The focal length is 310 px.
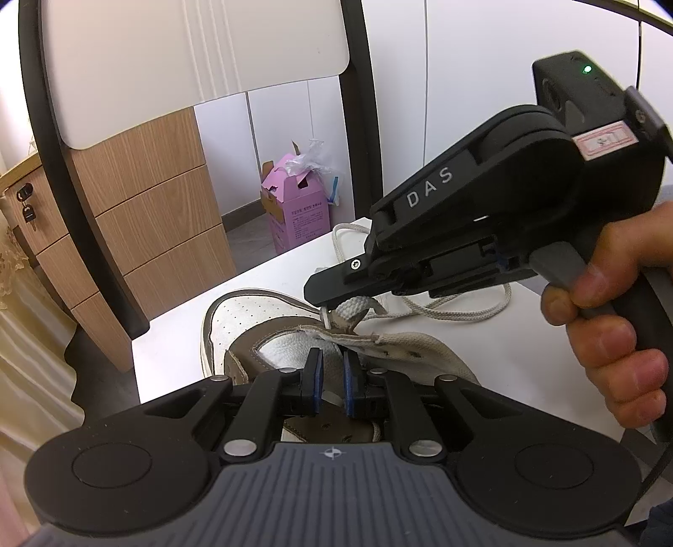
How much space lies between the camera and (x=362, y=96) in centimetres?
31.1

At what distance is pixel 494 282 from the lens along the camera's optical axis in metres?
0.169

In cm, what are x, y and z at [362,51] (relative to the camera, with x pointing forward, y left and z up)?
(28.0, -3.4, 25.4)

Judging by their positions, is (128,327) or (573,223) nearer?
(573,223)

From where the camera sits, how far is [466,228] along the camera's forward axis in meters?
0.119

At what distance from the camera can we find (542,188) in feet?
0.303

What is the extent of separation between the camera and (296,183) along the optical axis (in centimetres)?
78.7

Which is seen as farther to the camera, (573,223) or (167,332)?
(167,332)

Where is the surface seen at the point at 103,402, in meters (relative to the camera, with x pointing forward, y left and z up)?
(0.616, 0.596, -0.315)

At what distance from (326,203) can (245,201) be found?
18.40 inches

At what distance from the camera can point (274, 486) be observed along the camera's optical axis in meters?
0.048

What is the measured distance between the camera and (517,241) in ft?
0.377

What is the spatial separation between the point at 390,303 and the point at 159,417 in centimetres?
23.4

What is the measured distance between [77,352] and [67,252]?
498mm

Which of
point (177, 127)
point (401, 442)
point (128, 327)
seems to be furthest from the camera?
point (177, 127)

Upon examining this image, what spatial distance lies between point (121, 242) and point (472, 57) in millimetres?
714

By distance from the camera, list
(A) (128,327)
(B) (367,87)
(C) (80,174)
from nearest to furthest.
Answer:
(A) (128,327)
(B) (367,87)
(C) (80,174)

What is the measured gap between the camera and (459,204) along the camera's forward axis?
0.104 meters

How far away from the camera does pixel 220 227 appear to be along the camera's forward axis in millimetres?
669

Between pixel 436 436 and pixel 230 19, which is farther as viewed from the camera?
pixel 230 19

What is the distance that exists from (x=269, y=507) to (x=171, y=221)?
645 mm

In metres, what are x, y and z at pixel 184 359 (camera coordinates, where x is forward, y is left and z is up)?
(0.251, 0.131, -0.069)

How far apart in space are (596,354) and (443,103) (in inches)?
20.24
